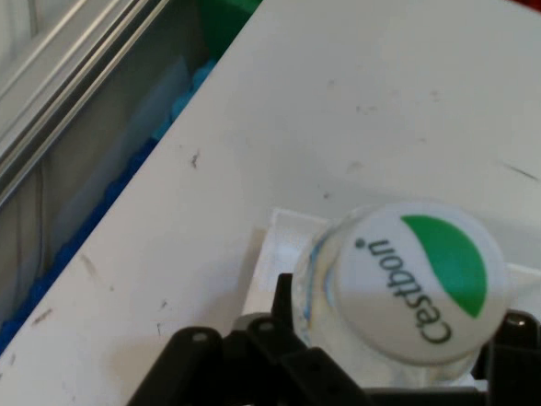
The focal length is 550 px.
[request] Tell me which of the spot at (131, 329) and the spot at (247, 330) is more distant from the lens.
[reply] spot at (131, 329)
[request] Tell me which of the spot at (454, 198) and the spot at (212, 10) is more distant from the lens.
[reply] spot at (212, 10)
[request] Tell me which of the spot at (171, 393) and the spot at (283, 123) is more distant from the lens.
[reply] spot at (283, 123)
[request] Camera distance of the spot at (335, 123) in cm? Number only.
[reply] 51.8
